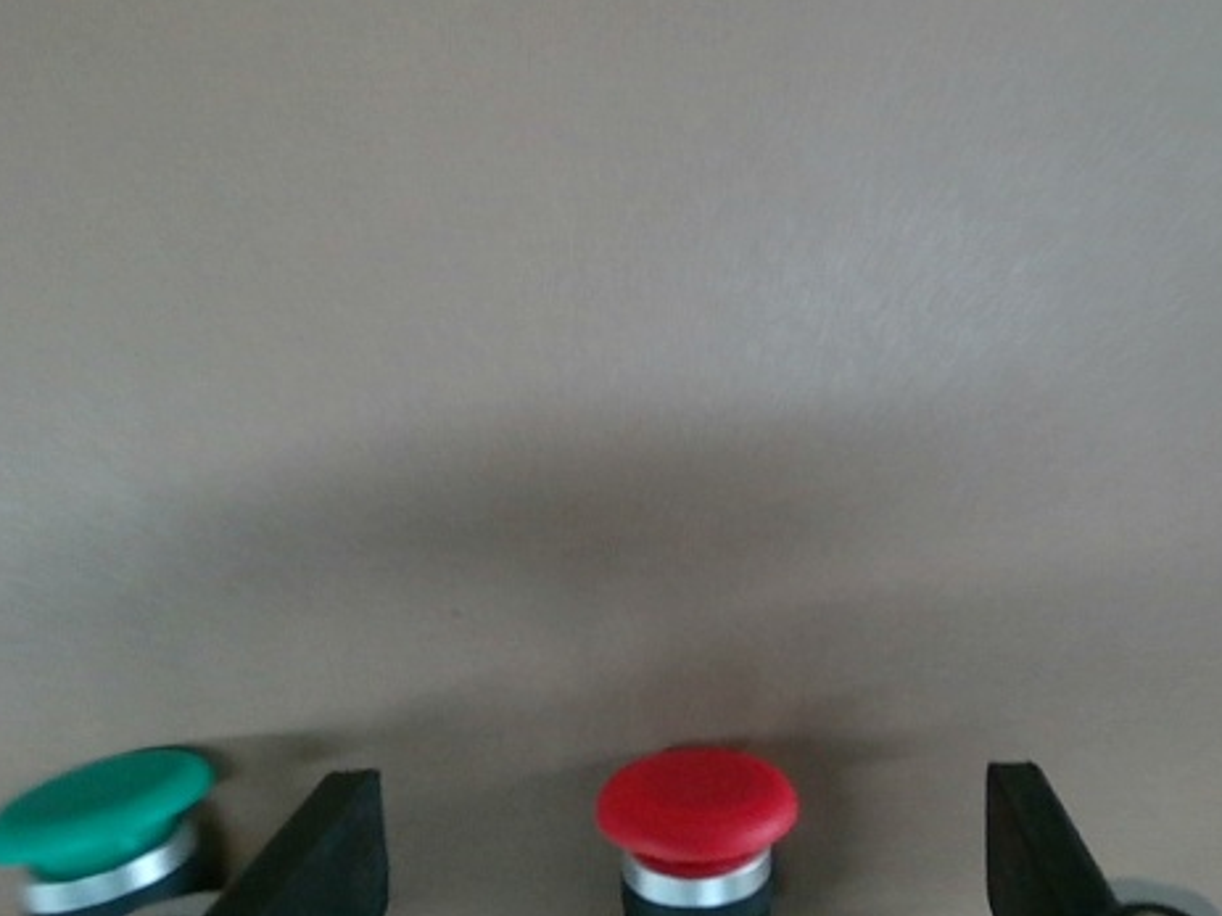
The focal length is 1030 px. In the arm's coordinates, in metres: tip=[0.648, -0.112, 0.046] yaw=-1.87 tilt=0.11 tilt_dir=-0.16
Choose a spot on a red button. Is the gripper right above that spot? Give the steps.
Red button: at (698, 811)
Where the gripper would land: (704, 693)
Error right in the image ≈ 0.000 m
Error up in the image ≈ -0.017 m
Image right, in the arm's axes = (cos(yaw), sin(yaw)) = (cos(-1.87), sin(-1.87)) = (-0.295, -0.956)
Image up, in the arm's axes = (-sin(yaw), cos(yaw)) = (0.956, -0.295)
Move = error right × image right + error up × image up = 0.000 × (-0.295, -0.956) + (-0.017) × (0.956, -0.295) = (-0.016, 0.005) m
New position = tip + move = (0.648, -0.112) + (-0.016, 0.005) = (0.632, -0.107) m
Distance to move = √((-0.016)² + 0.005²) = 0.017 m
Lined up (within 0.02 m)? 0.017 < 0.02, so yes
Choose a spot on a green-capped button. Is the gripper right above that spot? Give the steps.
Green-capped button: at (80, 824)
Where the gripper would land: (704, 693)
Error right in the image ≈ -0.117 m
Error up in the image ≈ -0.017 m
Image right, in the arm's axes = (cos(yaw), sin(yaw)) = (cos(-1.87), sin(-1.87)) = (-0.295, -0.956)
Image up, in the arm's axes = (-sin(yaw), cos(yaw)) = (0.956, -0.295)
Move = error right × image right + error up × image up = -0.117 × (-0.295, -0.956) + (-0.017) × (0.956, -0.295) = (0.018, 0.117) m
New position = tip + move = (0.648, -0.112) + (0.018, 0.117) = (0.666, 0.005) m
Distance to move = √(0.018² + 0.117²) = 0.118 m
Lined up (within 0.02 m)? 0.118 ≥ 0.02, so no
